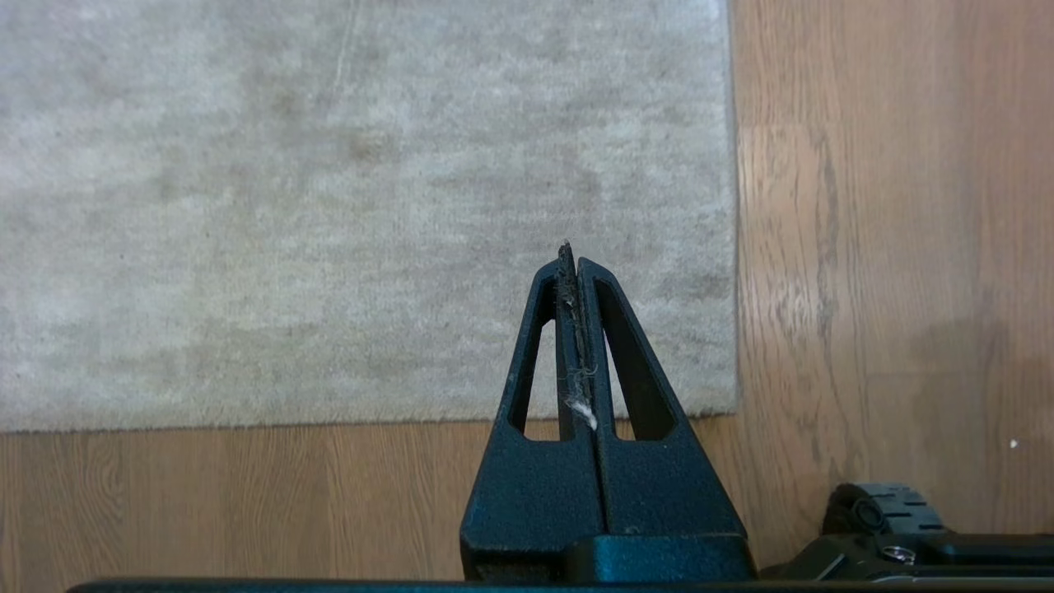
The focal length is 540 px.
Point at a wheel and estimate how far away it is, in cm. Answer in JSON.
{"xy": [873, 509], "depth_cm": 51.9}
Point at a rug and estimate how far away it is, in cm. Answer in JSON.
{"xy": [305, 174], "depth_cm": 65.2}
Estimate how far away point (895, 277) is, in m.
0.620
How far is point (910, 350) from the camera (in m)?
0.616
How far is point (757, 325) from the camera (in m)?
0.626
